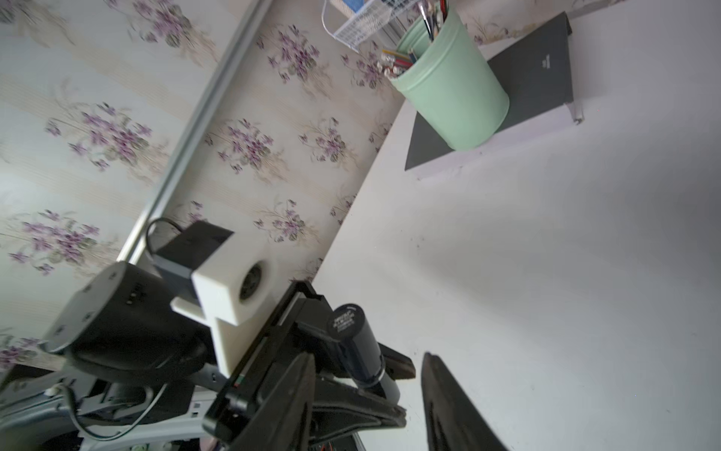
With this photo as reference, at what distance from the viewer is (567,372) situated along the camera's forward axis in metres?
0.25

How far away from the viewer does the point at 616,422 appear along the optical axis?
212 mm

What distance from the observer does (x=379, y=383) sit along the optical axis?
142 millimetres

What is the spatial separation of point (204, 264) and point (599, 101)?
0.46 metres

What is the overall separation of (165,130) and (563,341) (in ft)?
2.40

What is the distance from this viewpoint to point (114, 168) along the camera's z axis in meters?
0.50

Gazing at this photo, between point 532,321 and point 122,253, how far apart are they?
2.391ft

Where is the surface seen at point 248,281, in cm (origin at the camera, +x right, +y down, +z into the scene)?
(-5.9, 2.8, 13.1)

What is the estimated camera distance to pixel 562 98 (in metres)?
0.32

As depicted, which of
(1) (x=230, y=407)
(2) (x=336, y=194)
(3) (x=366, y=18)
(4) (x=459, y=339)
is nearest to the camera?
(1) (x=230, y=407)

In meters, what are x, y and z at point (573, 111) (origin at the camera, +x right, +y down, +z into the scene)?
(0.267, -0.133, 0.320)

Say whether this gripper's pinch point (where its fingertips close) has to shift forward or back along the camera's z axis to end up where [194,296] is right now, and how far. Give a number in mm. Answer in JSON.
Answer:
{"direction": "forward", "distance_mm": 27}

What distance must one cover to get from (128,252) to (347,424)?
0.60 metres

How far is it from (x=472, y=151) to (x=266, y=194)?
1.600 ft

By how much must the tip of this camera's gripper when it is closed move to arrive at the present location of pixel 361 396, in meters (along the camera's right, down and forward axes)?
(-0.002, 0.038, 0.043)

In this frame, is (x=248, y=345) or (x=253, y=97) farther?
(x=253, y=97)

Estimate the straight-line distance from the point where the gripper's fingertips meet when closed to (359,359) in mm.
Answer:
33

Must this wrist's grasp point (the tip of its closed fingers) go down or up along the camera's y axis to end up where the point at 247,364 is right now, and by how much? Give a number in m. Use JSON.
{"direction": "down", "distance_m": 0.033}

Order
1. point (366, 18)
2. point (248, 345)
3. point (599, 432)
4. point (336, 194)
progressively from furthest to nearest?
point (336, 194) > point (366, 18) > point (599, 432) > point (248, 345)

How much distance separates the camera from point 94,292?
17.2 cm

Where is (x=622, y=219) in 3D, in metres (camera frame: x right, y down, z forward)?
(0.268, -0.004, 0.260)

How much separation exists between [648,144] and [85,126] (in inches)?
33.56

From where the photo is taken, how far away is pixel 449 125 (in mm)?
372

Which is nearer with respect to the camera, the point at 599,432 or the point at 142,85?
the point at 599,432

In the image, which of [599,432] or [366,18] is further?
[366,18]

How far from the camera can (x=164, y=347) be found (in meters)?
0.17

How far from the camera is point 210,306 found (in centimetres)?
12.0
